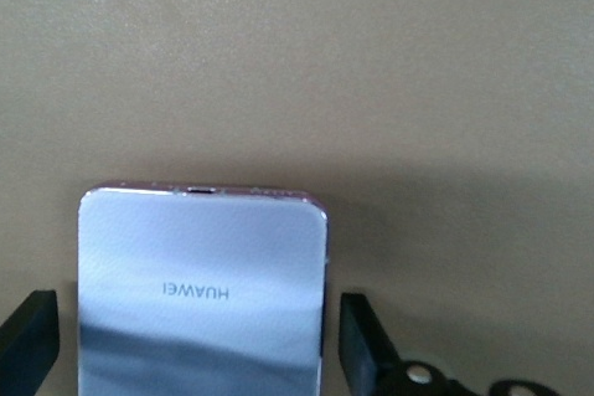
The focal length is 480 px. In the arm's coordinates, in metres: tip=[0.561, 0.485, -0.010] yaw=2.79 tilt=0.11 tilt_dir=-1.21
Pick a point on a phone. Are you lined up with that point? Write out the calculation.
Phone: pixel (199, 307)
Going straight down, the gripper lands at: (203, 304)
Error right in the image ≈ 0.002 m
Error up in the image ≈ 0.009 m
Image right, in the arm's axes = (cos(yaw), sin(yaw)) = (cos(2.79), sin(2.79)) = (-0.939, 0.344)
Image up, in the arm's axes = (-sin(yaw), cos(yaw)) = (-0.344, -0.939)
Move = error right × image right + error up × image up = 0.002 × (-0.939, 0.344) + 0.009 × (-0.344, -0.939) = (-0.005, -0.008) m
New position = tip + move = (0.561, 0.485) + (-0.005, -0.008) = (0.556, 0.477) m
Length of the move = √((-0.005)² + (-0.008)²) = 0.009 m
Lined up (within 0.02 m)? 0.009 < 0.02, so yes
